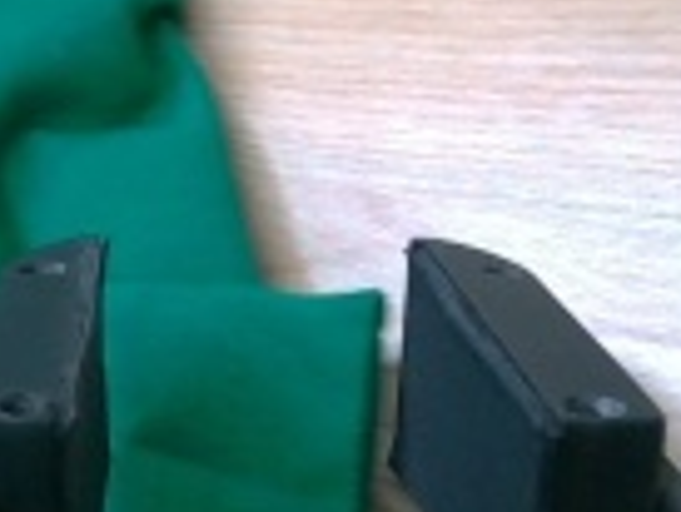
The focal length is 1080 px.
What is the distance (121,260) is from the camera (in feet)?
0.458

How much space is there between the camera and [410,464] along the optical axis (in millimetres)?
99

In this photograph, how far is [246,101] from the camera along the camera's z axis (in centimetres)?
14.8

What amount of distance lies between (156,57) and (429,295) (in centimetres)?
8.2

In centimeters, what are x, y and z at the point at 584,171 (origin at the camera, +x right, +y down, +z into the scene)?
(2.6, -0.9, 12.2)

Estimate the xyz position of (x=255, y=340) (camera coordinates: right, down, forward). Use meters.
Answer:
(-0.009, 0.009, 0.117)

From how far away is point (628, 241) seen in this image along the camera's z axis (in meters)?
0.117

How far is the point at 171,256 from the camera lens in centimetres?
13.5

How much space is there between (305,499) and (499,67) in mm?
57

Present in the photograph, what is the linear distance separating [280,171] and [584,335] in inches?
2.61

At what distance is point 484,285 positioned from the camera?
8.9 cm

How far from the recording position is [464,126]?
0.131 m

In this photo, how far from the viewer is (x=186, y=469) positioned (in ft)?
0.375

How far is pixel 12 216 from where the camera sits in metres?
0.158

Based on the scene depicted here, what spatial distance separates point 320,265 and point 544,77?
0.033 m

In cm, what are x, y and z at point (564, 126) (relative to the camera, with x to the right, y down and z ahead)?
(2.4, -1.4, 12.5)
